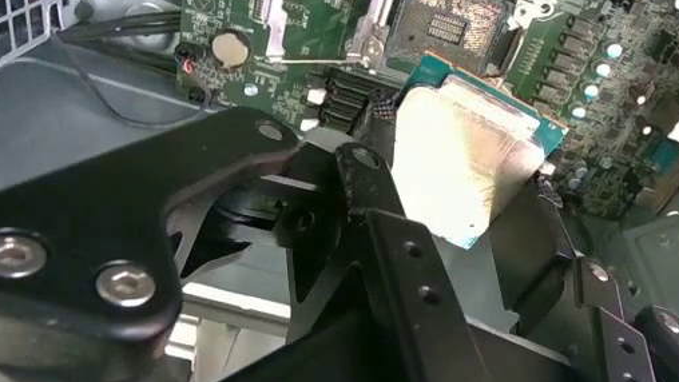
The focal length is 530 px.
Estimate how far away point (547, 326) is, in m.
0.111
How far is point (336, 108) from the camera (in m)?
0.322
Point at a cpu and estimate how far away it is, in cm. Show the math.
Location: (463, 151)
Edges: (396, 121), (516, 190)
Apparent span = √((516 - 396)² + (190 - 121)²) = 138 px
Physical span ≈ 4.0 cm
Distance from the camera = focal length × physical span / apparent span = 530 × 4.0 / 138 = 15.4 cm
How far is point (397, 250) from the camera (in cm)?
8.4
